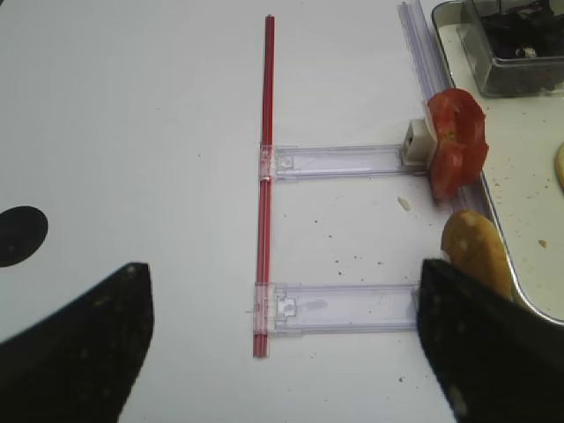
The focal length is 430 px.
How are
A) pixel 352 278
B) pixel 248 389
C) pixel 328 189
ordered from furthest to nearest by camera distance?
pixel 328 189
pixel 352 278
pixel 248 389

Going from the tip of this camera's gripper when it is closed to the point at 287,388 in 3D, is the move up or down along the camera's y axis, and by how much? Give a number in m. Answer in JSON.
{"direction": "down", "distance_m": 0.100}

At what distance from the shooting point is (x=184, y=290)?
1.042 feet

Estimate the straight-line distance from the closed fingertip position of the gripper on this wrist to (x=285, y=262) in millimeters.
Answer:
208

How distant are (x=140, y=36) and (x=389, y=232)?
334mm

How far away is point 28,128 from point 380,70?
1.115 feet

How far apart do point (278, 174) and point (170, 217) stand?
95 mm

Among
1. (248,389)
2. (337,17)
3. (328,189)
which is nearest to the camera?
(248,389)

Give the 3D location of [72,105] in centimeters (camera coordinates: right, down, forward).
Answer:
(-20.2, -8.3, 41.8)

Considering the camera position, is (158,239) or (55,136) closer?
(158,239)

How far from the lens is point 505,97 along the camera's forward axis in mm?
400

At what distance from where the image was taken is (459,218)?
0.272 meters

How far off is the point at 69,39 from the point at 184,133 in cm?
19.2

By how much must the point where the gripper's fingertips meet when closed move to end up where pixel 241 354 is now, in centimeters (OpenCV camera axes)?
(-3.0, 8.3, 17.4)

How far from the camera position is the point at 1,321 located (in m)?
0.312

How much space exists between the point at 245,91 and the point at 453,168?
0.209m

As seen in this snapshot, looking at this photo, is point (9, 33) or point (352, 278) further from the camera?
point (9, 33)

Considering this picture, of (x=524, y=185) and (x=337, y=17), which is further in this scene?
(x=337, y=17)

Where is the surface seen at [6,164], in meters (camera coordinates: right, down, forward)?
(-0.244, -0.024, 0.385)

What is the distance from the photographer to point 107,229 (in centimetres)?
34.6

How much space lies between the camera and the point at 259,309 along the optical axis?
308 mm

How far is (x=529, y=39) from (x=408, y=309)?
275 mm

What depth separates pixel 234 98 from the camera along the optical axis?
415mm

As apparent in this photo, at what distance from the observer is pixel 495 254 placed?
0.244 m

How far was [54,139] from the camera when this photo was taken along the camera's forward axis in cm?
39.7

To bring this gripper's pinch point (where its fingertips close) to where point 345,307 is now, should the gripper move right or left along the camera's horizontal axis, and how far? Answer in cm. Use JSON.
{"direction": "right", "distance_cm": 4.4}

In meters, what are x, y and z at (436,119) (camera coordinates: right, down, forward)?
(0.120, -0.056, 0.338)
